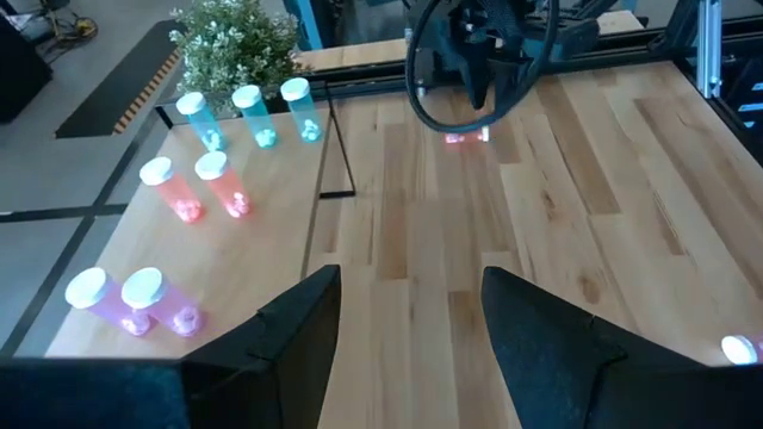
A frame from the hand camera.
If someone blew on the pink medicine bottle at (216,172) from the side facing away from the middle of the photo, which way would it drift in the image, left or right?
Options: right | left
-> right
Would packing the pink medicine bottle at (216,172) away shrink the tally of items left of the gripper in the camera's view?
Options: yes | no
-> yes
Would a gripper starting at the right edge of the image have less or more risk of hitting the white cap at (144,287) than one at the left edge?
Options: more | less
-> less
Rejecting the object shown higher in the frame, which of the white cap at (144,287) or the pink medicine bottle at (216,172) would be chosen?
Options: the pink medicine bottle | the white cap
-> the white cap
